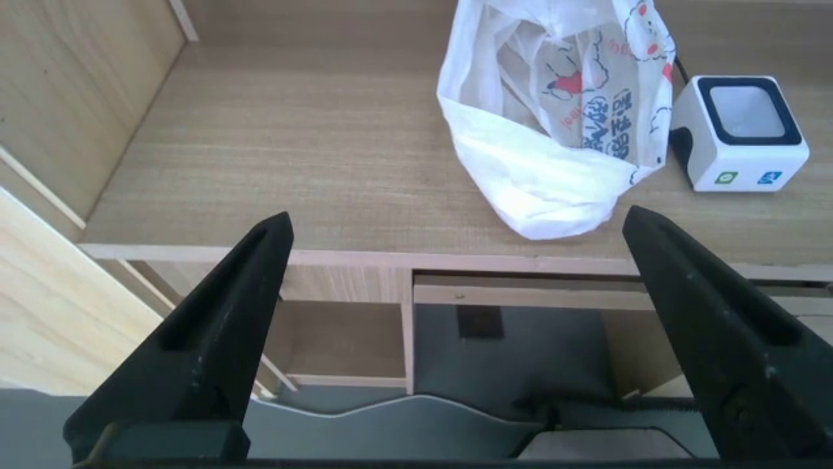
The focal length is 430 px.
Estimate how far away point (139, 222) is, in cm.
41.3
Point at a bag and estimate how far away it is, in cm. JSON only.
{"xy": [560, 117], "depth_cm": 49.8}
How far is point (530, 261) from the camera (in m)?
0.405
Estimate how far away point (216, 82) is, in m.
0.526
